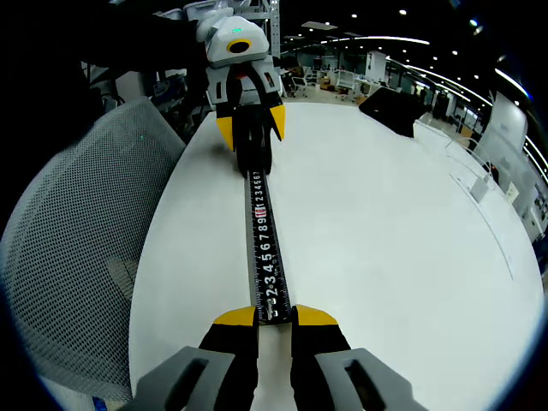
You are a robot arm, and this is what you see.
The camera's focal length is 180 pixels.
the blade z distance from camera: 151 mm
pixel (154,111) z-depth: 264 mm
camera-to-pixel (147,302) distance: 121 mm
